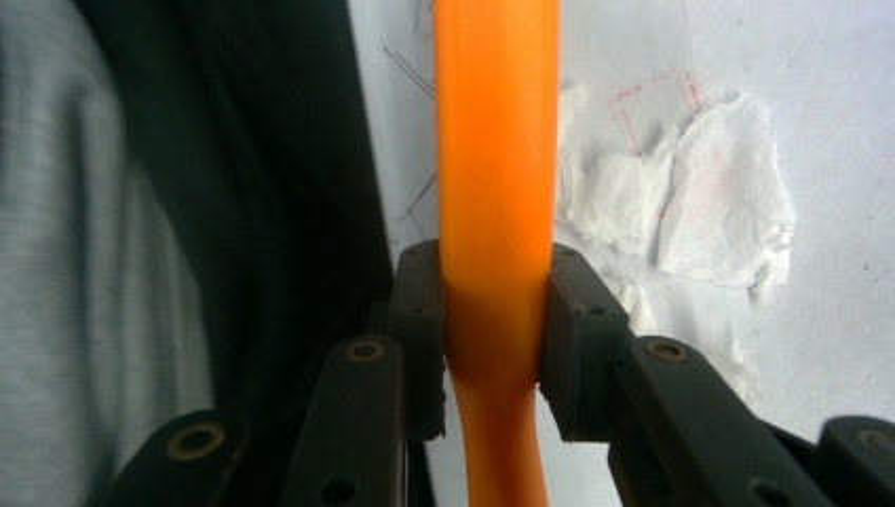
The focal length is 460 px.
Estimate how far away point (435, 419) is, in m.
0.08
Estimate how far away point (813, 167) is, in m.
0.14
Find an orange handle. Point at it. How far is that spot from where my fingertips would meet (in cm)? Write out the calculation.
Where the fingertips would meet: pixel (483, 279), depth ≈ 11.2 cm
Orange handle: pixel (494, 34), depth ≈ 7.6 cm
Forward = object depth - fingertip depth = 7.6 - 11.2 = -3.6 cm
Right of the fingertips ≈ -0.1 cm
Down from the fingertips ≈ -4.3 cm
Distance = √(forward² + right² + down²) = √((-3.6)² + (-0.1)² + (-4.3)²) = 5.6 cm
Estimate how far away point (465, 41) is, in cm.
7.7
